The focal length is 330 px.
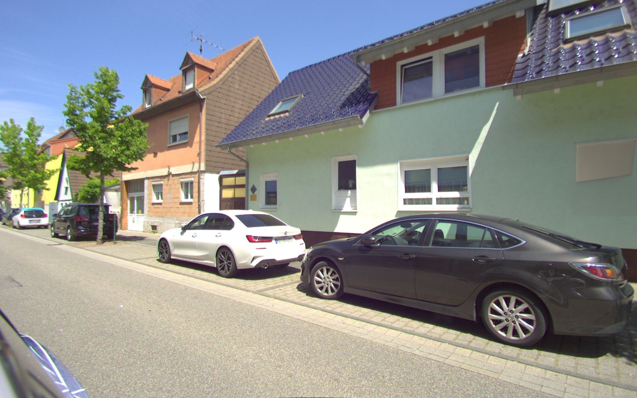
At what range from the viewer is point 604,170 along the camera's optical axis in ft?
23.1

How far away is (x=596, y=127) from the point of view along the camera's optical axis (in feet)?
22.9

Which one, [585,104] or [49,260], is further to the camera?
[49,260]

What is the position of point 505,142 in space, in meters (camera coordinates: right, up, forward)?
(4.67, 1.31, 8.05)

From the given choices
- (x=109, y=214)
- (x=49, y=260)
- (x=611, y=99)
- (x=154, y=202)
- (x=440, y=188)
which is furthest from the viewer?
(x=154, y=202)

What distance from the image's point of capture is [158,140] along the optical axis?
756 inches

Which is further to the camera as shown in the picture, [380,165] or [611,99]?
[380,165]

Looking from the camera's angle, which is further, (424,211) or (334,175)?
(334,175)

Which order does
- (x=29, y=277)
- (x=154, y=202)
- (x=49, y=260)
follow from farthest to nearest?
(x=154, y=202) > (x=49, y=260) > (x=29, y=277)

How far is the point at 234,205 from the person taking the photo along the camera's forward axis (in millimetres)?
16154

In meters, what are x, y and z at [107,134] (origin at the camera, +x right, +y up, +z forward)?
(-8.76, 2.61, 14.06)

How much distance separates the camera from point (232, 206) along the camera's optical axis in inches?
636

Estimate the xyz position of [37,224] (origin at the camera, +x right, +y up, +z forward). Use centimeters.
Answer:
(-1919, -178, 2301)

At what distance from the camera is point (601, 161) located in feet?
23.4

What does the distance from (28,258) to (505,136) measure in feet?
46.6

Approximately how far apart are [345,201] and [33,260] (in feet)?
31.8

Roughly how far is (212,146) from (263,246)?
433 inches

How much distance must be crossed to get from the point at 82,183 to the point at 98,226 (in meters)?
18.9

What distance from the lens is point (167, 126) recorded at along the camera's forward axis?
60.8ft

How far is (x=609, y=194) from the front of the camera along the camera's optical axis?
700cm

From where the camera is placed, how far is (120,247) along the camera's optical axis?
45.8ft

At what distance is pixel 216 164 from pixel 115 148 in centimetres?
446

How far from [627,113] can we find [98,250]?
53.2 ft
